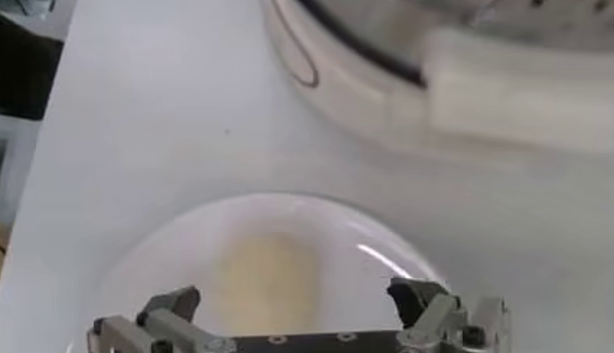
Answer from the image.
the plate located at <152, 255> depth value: 14 inches
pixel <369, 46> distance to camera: 10 inches
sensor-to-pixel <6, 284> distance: 14 inches
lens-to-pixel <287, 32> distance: 13 inches
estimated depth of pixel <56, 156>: 15 inches
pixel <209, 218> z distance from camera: 14 inches
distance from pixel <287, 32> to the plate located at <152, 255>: 8 inches
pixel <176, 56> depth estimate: 16 inches
